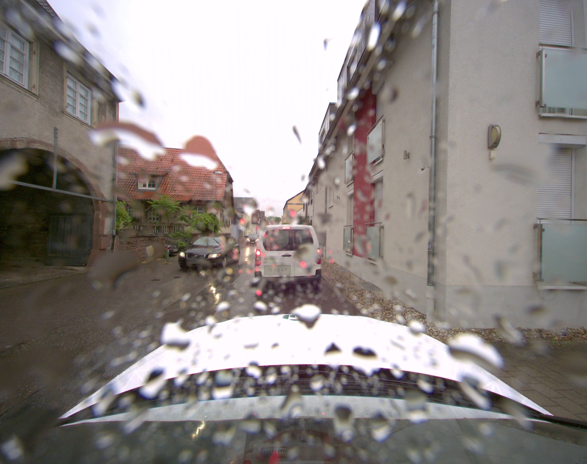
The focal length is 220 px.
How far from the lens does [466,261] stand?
3.68m

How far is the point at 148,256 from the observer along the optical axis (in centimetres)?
1089

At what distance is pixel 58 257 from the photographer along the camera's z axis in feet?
26.5

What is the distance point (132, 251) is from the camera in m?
9.87

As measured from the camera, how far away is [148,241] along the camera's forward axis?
1089cm

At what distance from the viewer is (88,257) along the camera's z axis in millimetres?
8238

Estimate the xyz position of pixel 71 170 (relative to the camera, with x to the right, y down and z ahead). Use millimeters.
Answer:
(-8655, -2261, 8392)

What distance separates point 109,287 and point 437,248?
775 centimetres

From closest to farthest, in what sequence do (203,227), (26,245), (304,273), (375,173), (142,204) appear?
(304,273) < (375,173) < (26,245) < (203,227) < (142,204)

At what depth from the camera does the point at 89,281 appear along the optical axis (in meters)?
6.35

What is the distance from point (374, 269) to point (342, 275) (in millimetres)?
1731

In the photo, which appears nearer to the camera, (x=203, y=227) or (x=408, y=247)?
(x=408, y=247)

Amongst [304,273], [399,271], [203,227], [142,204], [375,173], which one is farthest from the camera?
[142,204]

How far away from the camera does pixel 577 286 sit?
375cm

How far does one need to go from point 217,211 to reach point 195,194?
3.18 m

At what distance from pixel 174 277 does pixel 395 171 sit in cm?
757

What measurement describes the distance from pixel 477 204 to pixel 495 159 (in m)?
0.83

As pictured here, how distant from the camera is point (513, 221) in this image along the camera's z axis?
376 centimetres

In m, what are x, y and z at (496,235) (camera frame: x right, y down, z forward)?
(3.40, 0.08, 3.74)

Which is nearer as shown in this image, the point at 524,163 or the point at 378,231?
the point at 524,163

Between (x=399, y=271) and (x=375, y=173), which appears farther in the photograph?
(x=375, y=173)

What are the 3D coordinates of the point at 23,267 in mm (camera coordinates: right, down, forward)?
(-9649, 1267, 7742)

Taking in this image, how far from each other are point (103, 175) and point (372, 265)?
10336 mm
